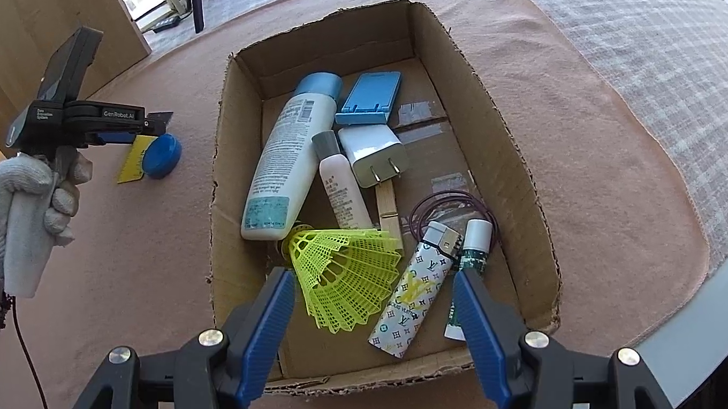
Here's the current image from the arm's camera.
Query: Which way would a fan aimed from the neon shuttlecock at the blue lid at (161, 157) push the air, left or right as seen by the camera?
Result: Left
Query: Suppose a cable pulls the blue lid and the patterned lighter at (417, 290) toward the lens at the same speed. Does the blue lid arrive first?
Result: No
Query: If a line-scan sensor read this frame column by column starting from the right edge, which would it capture first, the patterned lighter or the blue lid?
Result: The patterned lighter
